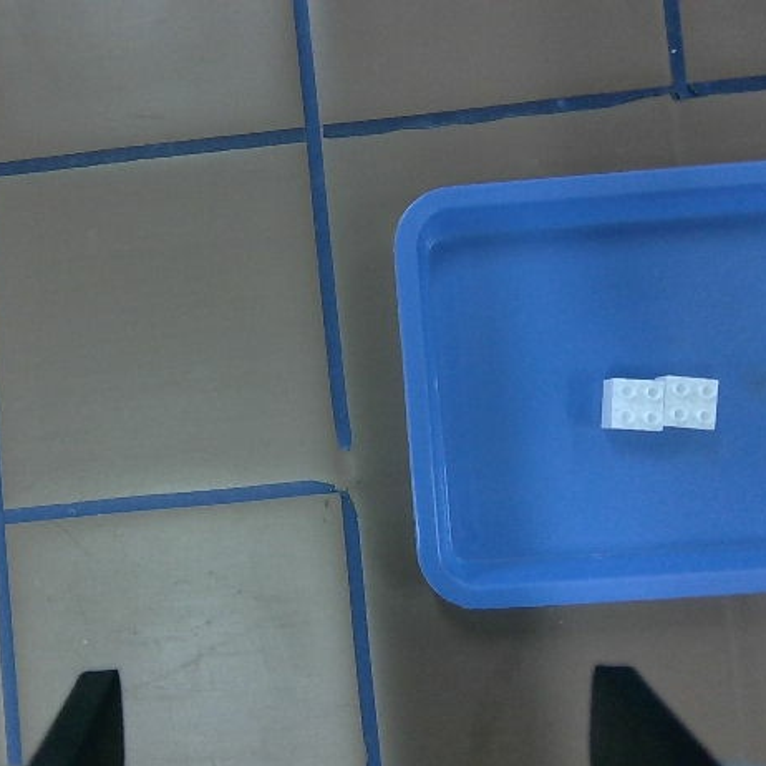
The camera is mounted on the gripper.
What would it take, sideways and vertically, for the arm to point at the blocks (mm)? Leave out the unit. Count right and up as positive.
(+216, +21)
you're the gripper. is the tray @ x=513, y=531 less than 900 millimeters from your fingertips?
Yes
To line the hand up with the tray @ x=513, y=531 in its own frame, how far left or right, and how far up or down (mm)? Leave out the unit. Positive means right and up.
(+127, -65)
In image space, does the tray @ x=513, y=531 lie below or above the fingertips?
Above
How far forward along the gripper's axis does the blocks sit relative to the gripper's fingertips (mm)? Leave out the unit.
328
